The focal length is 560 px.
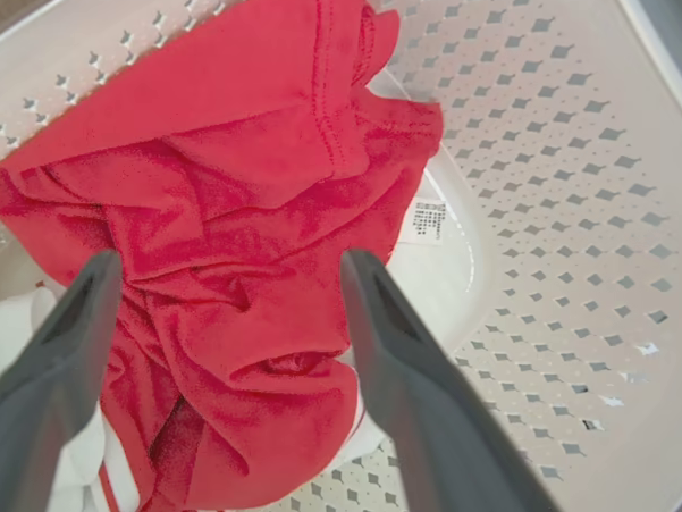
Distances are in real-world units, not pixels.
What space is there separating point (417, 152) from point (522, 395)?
0.121 meters

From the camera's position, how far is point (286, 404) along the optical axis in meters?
0.204

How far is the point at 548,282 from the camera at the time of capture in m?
0.270

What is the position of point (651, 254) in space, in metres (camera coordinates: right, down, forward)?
(0.113, -0.001, 0.228)

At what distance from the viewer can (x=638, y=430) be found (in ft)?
0.782

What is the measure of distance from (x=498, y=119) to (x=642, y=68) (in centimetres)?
5.9

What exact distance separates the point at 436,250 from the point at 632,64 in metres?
0.121

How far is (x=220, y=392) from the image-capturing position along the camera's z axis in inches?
7.74

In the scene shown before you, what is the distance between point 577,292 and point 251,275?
0.142m

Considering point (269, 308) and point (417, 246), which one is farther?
point (417, 246)

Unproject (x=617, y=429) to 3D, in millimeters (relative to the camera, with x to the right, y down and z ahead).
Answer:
(106, 67, 244)

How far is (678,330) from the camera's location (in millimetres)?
232

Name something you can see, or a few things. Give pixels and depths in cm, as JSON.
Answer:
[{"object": "small white label", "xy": [429, 219], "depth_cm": 28.1}]

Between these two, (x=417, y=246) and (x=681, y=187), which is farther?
(x=417, y=246)

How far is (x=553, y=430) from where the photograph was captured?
0.848 ft

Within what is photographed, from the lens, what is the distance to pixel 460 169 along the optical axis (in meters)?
0.271

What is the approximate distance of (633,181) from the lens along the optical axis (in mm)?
216
